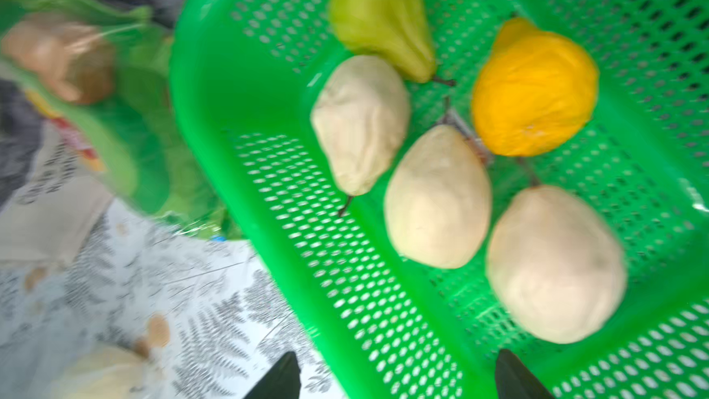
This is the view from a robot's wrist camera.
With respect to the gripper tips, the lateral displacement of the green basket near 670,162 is 18 centimeters right.
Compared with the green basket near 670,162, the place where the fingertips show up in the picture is lower.
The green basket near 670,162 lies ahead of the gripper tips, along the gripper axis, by 11 centimeters.
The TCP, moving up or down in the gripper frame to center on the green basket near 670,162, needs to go 3 centimeters up.
